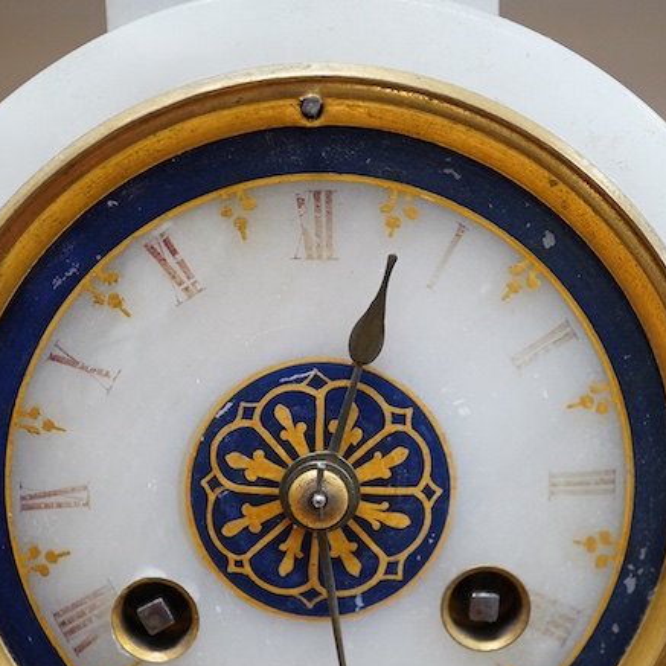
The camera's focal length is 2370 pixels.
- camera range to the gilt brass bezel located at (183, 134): 32.7 centimetres
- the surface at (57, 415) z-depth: 33.9 centimetres
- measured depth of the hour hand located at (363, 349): 32.7 centimetres
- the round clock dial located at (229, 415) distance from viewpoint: 33.9 centimetres
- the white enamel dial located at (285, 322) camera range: 33.8 centimetres
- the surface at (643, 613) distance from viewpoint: 34.1 centimetres
